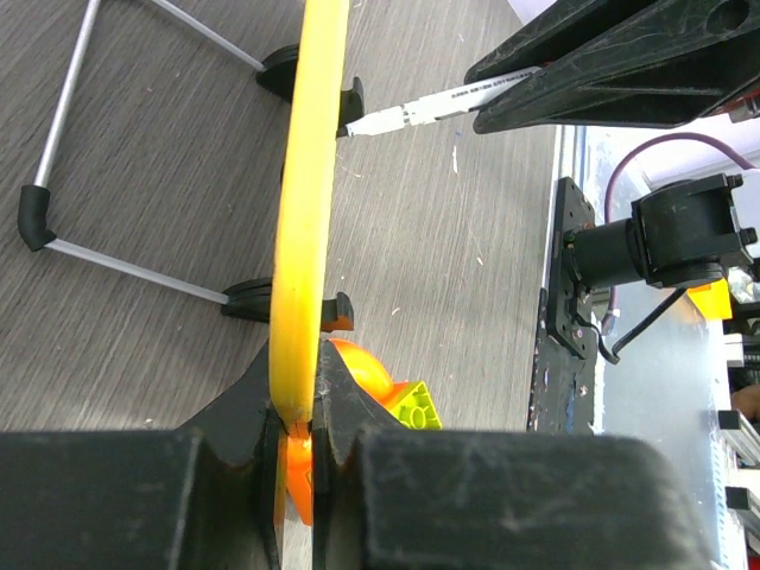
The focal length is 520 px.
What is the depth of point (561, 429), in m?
0.456
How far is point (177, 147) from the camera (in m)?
0.263
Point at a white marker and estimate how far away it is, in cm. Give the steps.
Location: (450, 103)
Endpoints: (347, 132), (514, 85)
Size in pixels = √((514 − 347)² + (132 − 85)²) = 173 px
Real size ≈ 6.3 cm
Distance = focal length × real size / size in pixels = 520 × 6.3 / 173 = 18.9 cm
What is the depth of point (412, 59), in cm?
42.7
